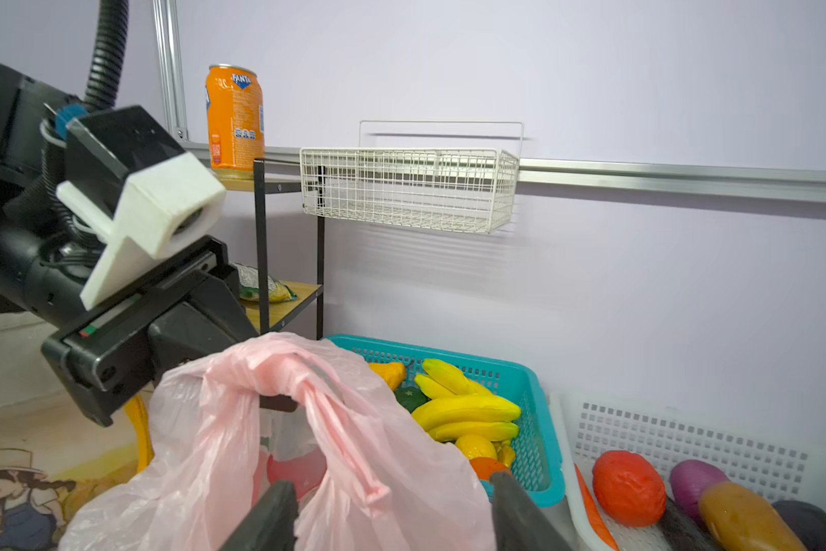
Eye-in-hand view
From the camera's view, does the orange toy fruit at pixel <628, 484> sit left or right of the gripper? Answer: right
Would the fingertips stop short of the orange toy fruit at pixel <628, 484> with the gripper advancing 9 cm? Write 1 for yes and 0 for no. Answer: 1
